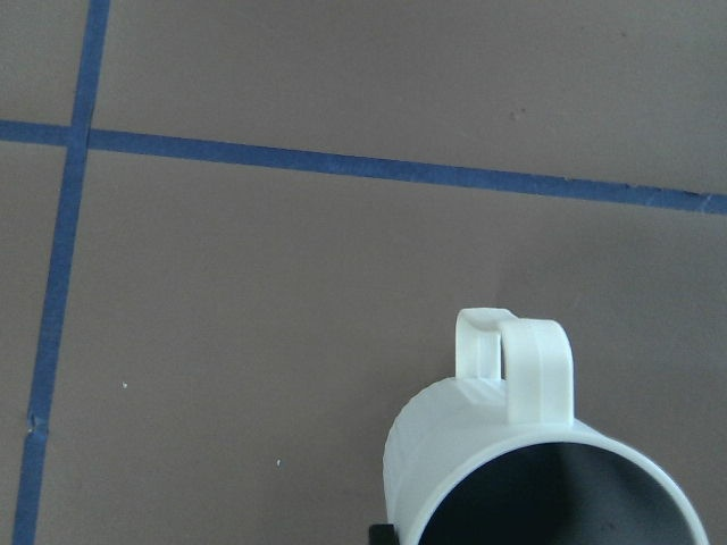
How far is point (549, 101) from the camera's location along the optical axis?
26.2 centimetres

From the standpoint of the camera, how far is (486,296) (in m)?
0.254

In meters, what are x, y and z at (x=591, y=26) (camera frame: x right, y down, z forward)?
(0.114, -0.125, 0.265)

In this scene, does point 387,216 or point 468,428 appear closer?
point 468,428

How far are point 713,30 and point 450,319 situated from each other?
0.201 m

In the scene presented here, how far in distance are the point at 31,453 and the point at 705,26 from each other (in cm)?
38.9

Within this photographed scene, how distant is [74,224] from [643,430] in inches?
11.33

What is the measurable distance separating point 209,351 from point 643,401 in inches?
8.19

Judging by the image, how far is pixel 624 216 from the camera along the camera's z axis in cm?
25.9

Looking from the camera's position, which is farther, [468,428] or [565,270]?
[565,270]

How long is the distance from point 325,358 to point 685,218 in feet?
0.621

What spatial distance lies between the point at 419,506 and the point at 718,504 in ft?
0.608

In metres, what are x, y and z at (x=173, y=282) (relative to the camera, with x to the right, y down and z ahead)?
(-0.090, 0.003, 0.249)

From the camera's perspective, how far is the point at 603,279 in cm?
25.7

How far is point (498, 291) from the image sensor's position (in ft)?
0.834

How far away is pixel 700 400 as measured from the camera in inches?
10.02

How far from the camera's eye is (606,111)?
0.860ft

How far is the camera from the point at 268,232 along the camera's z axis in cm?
25.2

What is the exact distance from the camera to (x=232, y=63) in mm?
257

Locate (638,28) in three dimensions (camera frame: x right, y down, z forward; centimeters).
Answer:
(13.9, -12.5, 26.6)
